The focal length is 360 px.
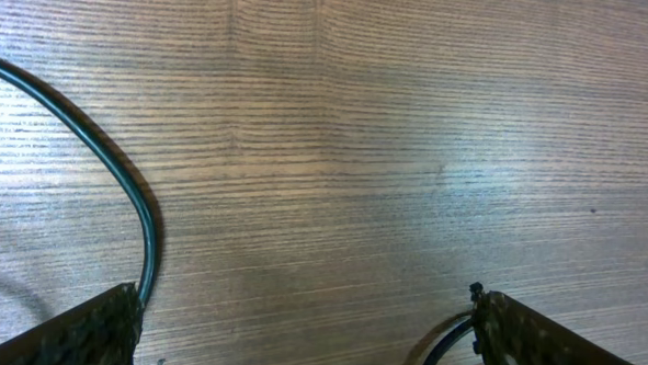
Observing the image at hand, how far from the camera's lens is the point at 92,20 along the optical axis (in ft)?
0.422

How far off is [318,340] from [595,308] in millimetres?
187

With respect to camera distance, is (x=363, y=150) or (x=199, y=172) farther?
(x=363, y=150)

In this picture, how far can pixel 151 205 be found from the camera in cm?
14.3

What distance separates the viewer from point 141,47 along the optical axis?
0.135m

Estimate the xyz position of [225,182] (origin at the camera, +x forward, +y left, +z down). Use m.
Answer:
(0.151, 0.042, 0.000)

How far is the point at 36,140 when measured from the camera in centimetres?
12.8

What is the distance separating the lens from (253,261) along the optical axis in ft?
0.520

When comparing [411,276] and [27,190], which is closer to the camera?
[27,190]

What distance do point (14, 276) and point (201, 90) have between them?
0.329 ft

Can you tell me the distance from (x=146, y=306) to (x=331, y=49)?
0.136m

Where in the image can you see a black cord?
[132,192]

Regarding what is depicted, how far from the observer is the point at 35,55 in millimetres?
124

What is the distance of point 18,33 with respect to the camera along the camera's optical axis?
4.81 inches

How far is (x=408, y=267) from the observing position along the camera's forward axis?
18.4 centimetres

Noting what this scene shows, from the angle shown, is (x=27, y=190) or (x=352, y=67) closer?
(x=27, y=190)

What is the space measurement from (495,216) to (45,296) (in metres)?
0.214

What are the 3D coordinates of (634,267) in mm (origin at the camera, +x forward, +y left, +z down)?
(238, -205, 57)
